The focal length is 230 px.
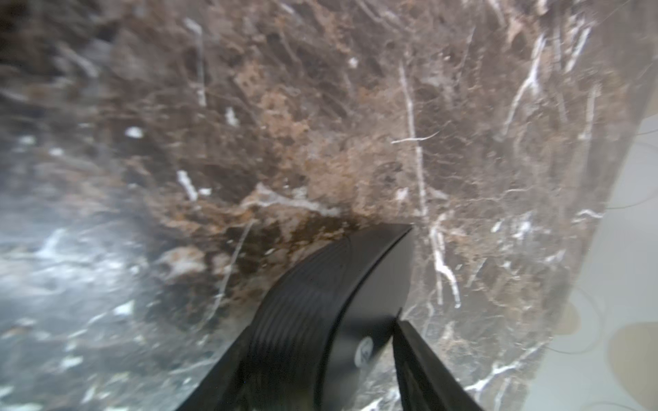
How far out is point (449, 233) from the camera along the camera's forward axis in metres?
0.16

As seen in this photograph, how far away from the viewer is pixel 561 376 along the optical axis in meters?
0.35

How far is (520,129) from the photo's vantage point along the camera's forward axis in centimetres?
17.2

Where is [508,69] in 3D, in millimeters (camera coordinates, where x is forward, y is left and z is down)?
(151, -119, -83)

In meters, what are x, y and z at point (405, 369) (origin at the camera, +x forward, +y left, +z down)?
(0.084, -0.028, 0.056)

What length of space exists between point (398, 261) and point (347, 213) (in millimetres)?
33

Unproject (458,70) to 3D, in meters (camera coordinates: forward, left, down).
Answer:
(0.130, -0.074, -0.071)

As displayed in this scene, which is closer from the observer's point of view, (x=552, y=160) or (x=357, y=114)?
(x=357, y=114)

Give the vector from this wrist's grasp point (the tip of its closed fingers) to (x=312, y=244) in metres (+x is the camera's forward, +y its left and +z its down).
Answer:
(0.015, 0.008, -0.033)

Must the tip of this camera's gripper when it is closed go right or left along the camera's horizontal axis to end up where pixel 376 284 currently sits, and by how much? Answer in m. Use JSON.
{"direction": "right", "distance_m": 0.017}

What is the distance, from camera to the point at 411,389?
7.9 cm

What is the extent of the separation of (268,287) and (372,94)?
0.316 feet

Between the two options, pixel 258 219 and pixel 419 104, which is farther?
pixel 419 104

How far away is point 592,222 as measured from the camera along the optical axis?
0.30 metres

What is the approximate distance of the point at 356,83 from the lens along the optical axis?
10.3 centimetres

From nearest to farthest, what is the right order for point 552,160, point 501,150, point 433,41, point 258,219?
1. point 258,219
2. point 433,41
3. point 501,150
4. point 552,160

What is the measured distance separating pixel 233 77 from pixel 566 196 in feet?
1.06

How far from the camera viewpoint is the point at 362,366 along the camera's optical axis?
85 millimetres

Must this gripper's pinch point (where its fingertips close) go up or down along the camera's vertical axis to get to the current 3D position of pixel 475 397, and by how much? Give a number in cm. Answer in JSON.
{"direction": "down", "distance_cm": 13.6}

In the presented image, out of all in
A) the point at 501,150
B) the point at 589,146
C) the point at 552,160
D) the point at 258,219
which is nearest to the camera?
the point at 258,219

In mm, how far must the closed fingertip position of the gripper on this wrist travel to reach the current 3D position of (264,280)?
35

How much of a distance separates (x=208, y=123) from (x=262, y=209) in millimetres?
35

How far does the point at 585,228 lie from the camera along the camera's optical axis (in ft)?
0.94

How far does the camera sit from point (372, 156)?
0.12 meters

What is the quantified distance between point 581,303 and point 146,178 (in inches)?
21.54

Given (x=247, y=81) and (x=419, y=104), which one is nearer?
(x=247, y=81)
